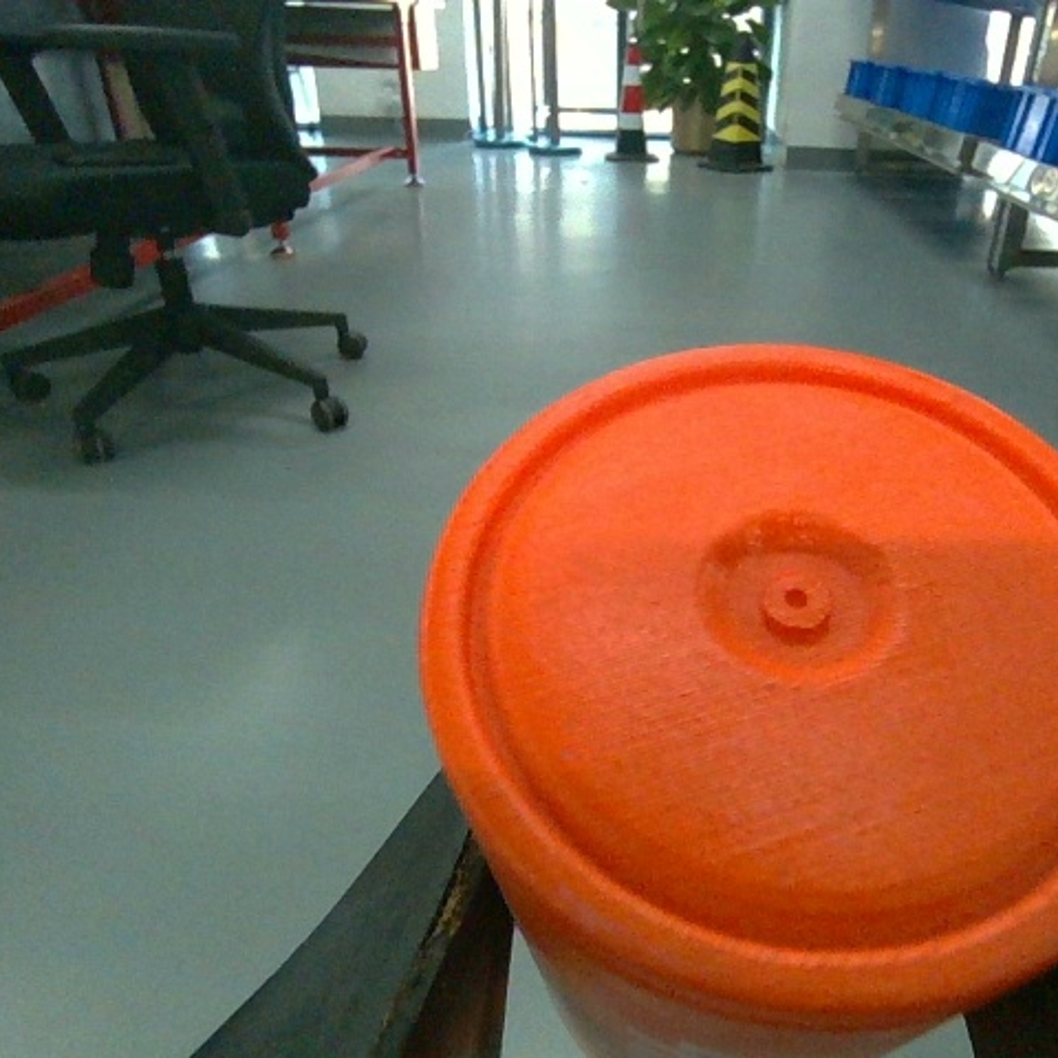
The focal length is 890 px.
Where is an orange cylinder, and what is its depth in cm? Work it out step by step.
Pixel: (807, 706)
Endpoints: (645, 361), (965, 1010)
Apparent span = √((965 - 645)² + (1010 - 361)²) = 724 px
Actual span ≈ 5.0 cm
Depth = focal length · actual span / apparent span = 890 · 5.0 / 724 = 6.1 cm
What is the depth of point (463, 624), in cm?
6.1
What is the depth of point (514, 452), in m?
0.065
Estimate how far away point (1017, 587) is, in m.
0.063
